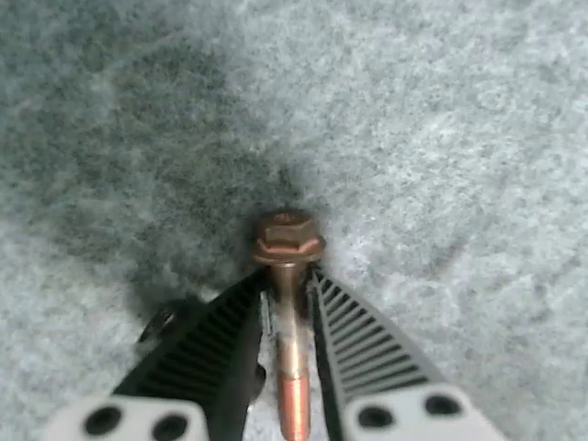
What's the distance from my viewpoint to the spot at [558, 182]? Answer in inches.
4.8
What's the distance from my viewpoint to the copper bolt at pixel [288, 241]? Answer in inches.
4.0
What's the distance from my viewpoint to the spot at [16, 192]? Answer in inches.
4.1
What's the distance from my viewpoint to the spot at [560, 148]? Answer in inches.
4.7
